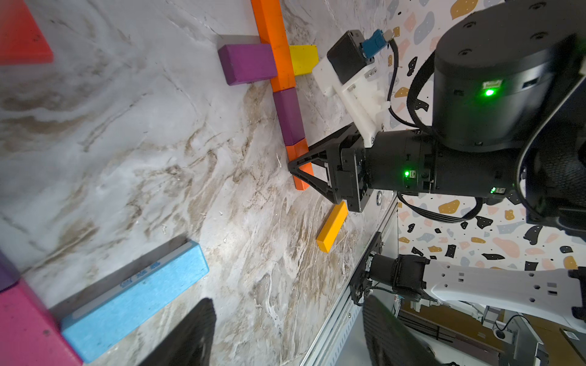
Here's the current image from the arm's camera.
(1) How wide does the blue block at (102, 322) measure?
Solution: 31 mm
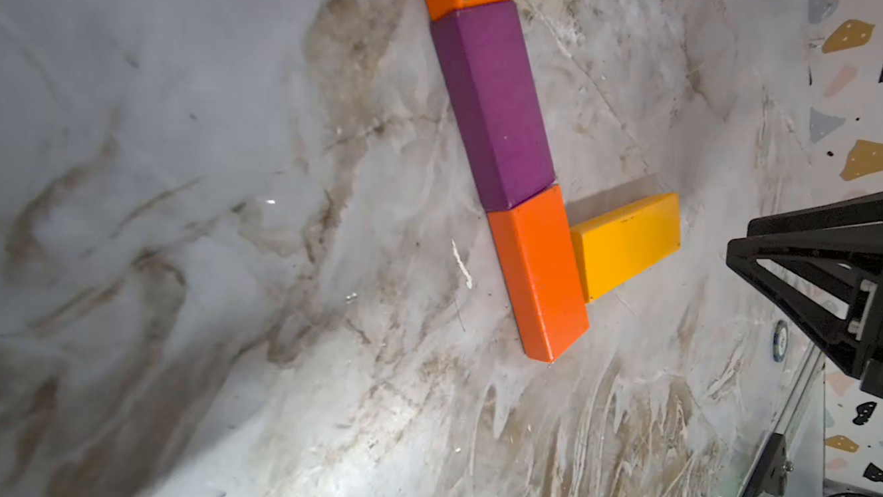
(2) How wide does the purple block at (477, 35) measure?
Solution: 30 mm
